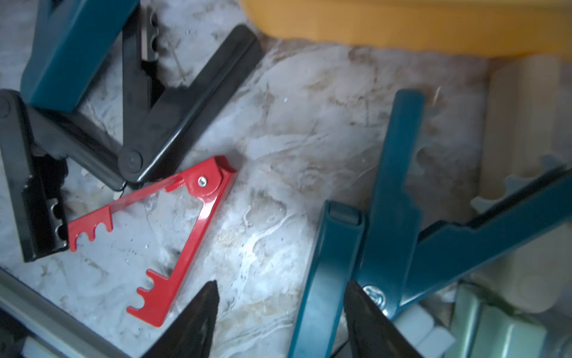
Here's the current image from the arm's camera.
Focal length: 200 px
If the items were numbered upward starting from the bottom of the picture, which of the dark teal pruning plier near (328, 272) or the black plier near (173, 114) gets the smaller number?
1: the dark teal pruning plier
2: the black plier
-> 1
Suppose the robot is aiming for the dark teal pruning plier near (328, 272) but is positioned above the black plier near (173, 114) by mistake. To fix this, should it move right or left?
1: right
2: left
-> 1
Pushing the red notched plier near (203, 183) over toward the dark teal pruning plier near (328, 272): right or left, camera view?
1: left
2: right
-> 2
